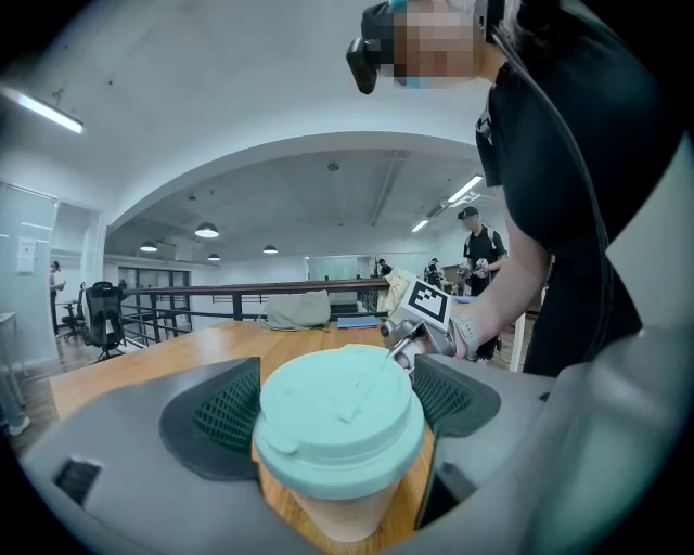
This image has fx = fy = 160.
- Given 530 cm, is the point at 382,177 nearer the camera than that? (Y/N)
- Y
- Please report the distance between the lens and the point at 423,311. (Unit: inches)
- 7.4 in
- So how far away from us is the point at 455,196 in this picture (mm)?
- 3156 mm
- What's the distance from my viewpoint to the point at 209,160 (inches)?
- 41.9 in
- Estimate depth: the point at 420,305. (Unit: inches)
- 7.6 in
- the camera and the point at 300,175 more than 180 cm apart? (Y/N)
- Y
